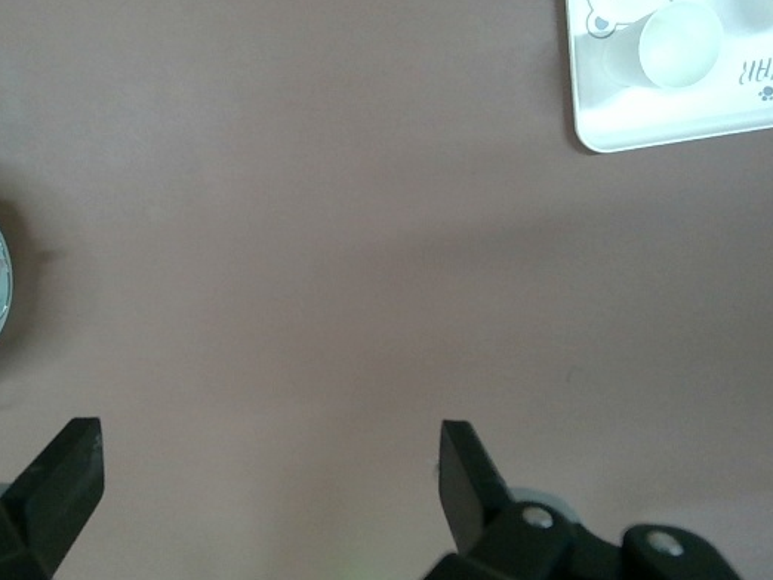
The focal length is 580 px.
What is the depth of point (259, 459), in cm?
65.3
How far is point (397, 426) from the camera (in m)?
0.649
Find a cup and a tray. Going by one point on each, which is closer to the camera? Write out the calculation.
Cup: at (677, 43), depth ≈ 53.1 cm
Tray: at (658, 125), depth ≈ 59.8 cm
Comparison: 53.1 < 59.8
Closer to the camera: cup
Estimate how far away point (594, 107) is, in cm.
59.4
